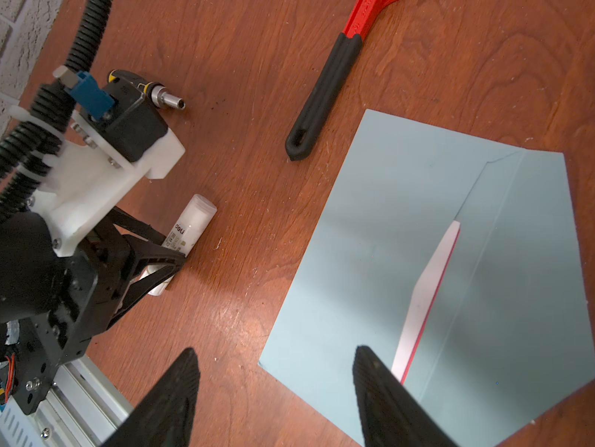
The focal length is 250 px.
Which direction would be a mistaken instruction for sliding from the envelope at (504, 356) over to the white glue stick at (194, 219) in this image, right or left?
right
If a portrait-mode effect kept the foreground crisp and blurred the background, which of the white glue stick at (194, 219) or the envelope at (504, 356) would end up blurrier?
the white glue stick
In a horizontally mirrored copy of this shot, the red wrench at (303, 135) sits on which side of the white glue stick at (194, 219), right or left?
left
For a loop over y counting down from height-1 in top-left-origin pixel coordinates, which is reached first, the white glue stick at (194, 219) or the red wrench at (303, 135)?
the white glue stick
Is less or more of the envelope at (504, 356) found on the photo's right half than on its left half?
more
